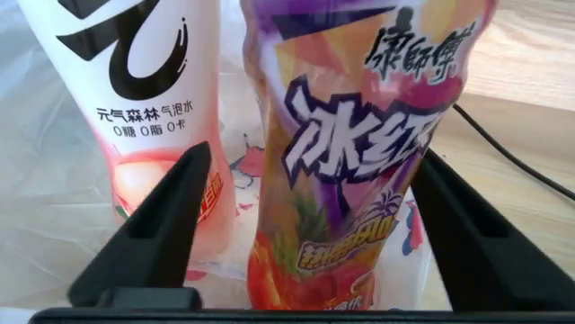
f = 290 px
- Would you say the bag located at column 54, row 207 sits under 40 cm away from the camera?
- Yes.
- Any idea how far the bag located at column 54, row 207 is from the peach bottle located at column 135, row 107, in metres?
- Somewhere around 0.125 m.
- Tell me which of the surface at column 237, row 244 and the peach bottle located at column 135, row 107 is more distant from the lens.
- the surface at column 237, row 244
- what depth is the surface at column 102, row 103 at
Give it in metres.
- About 0.096 m.
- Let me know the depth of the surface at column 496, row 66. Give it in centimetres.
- About 35.4 cm.
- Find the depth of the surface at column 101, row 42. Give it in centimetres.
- It's about 8.2 cm away.
